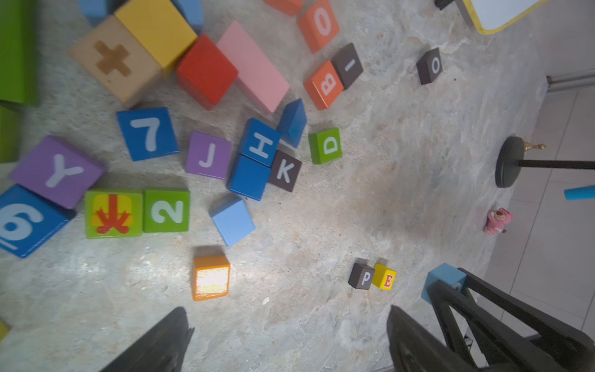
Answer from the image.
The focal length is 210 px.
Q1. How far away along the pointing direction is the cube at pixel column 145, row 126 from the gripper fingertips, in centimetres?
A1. ~7.7 centimetres

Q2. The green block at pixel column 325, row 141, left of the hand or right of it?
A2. right

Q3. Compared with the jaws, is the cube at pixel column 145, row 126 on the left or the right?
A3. left

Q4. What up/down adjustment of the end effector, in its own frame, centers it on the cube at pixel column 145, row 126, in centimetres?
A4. up by 6.5 centimetres

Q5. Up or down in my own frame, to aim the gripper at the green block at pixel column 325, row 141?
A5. up

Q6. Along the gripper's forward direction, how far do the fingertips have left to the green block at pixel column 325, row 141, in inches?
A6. ~5.8 inches

